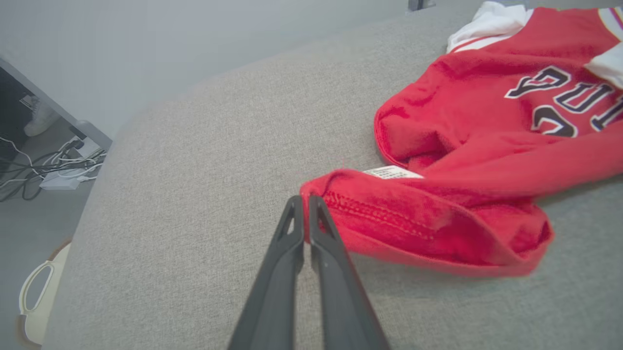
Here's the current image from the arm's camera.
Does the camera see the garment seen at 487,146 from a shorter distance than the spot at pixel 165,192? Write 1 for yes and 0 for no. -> 1
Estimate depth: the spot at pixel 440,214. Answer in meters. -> The spot at pixel 440,214 sits about 0.121 m away.
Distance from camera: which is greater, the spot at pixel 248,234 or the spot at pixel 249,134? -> The spot at pixel 249,134 sits farther back.
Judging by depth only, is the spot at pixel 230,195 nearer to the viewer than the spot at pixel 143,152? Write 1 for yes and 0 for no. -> 1
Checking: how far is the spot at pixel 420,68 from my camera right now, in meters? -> It's 0.262 m away.
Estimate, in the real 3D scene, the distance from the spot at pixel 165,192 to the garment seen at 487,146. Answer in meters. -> About 0.288 m.
